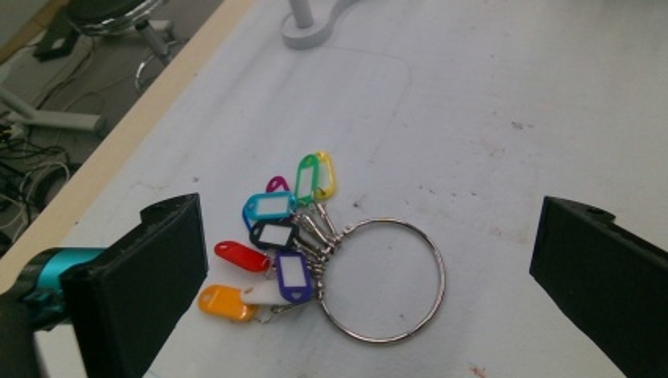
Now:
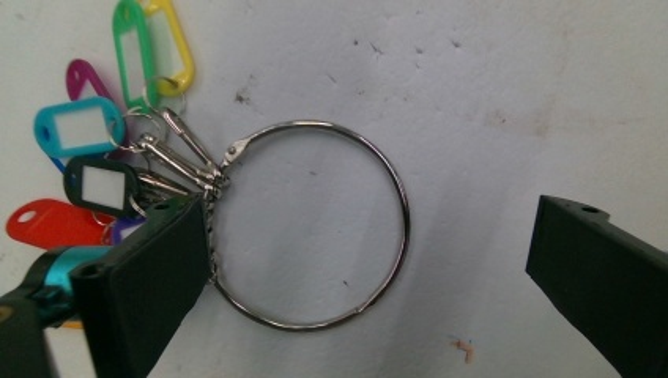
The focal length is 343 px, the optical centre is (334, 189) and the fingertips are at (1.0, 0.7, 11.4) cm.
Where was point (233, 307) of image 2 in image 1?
[327, 322]
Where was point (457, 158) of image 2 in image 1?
[474, 249]
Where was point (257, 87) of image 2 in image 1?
[366, 201]
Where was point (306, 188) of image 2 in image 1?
[384, 255]
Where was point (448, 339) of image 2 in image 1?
[468, 365]
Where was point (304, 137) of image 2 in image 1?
[387, 228]
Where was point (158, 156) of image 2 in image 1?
[308, 225]
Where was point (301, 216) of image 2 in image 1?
[379, 271]
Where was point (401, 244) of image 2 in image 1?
[438, 294]
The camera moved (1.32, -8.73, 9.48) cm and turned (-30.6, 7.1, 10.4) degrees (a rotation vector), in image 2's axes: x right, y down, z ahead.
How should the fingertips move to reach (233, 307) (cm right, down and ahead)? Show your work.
In image 1: (327, 322)
Lens distortion: small
Without the rotation = (327, 322) rotated by (30.6, -7.1, -10.4) degrees = (292, 136)
Disparity in y = 136 − 307 = -171 px
Pixels from centre = 136 − 189 = -53 px
Depth = (focal length × move down − pixels from centre × move ahead) ÷ disparity = (343 × (-8.73) − (-53) × 9.48) ÷ (-171) = (-2994.39 − (-502.44)) ÷ (-171) = -2491.95 ÷ (-171) = 14.6 cm
Right of the camera = (x − centre x) × depth ÷ focal length = (233 − 334) × 14.6 ÷ 343 = -4.3 cm
Down from the camera = (y − centre y) × depth ÷ focal length = (307 − 189) × 14.6 ÷ 343 = 5.0 cm
From the fingertips = (right, down, depth) − fingertips = (-4.3, 5.0, 14.6) − (1.0, 0.7, 11.4) = (-5.3, 4.3, 3.2) cm
Is that point where the fingertips would close? no
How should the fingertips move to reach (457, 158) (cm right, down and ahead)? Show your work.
In image 1: (474, 249)
Lens distortion: small
Without the rotation = (474, 249) rotated by (30.6, -7.1, -10.4) degrees = (425, 38)
Disparity in y = 38 − 158 = -120 px
Pixels from centre = 38 − 189 = -151 px
Depth = (focal length × move down − pixels from centre × move ahead) ÷ disparity = (343 × (-8.73) − (-151) × 9.48) ÷ (-120) = (-2994.39 − (-1431.48)) ÷ (-120) = -1562.91 ÷ (-120) = 13.0 cm
Right of the camera = (x − centre x) × depth ÷ focal length = (457 − 334) × 13.0 ÷ 343 = 4.7 cm
Down from the camera = (y − centre y) × depth ÷ focal length = (158 − 189) × 13.0 ÷ 343 = -1.2 cm
From the fingertips = (right, down, depth) − fingertips = (4.7, -1.2, 13.0) − (1.0, 0.7, 11.4) = (3.7, -1.9, 1.6) cm
Is that point where the fingertips would close? no
